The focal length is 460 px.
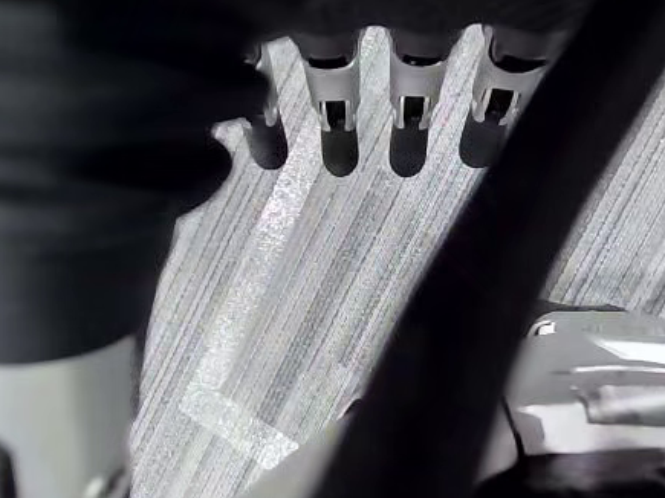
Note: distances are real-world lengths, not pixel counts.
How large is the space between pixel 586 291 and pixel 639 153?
0.182m

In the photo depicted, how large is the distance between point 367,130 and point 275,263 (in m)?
0.239

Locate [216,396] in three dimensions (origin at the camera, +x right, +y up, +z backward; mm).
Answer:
(-179, -228, -720)

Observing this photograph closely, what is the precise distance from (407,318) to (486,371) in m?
0.022

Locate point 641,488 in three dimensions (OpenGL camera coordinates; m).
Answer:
(0.052, -0.041, -0.078)

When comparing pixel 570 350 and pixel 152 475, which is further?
pixel 152 475

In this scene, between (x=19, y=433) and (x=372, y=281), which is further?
(x=372, y=281)

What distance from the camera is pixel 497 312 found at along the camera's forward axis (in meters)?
0.083

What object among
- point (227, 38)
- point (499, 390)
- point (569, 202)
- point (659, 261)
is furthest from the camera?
point (659, 261)

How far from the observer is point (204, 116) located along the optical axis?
60mm

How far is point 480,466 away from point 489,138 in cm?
10.3

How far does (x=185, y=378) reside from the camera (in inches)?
29.03

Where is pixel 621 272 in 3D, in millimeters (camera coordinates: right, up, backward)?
(354, -29, -563)

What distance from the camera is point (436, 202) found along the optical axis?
24.95 inches

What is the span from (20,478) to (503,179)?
0.342 feet

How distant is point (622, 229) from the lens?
0.564 m

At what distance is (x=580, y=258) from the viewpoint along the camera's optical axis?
1.893 feet

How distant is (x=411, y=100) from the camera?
14.6 centimetres

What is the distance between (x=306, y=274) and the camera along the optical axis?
26.94 inches

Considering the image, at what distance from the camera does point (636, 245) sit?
0.559 m

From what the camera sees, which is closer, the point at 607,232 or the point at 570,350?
the point at 570,350

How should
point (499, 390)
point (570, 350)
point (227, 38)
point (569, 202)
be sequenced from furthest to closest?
1. point (570, 350)
2. point (569, 202)
3. point (499, 390)
4. point (227, 38)

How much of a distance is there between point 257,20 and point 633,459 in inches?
3.68
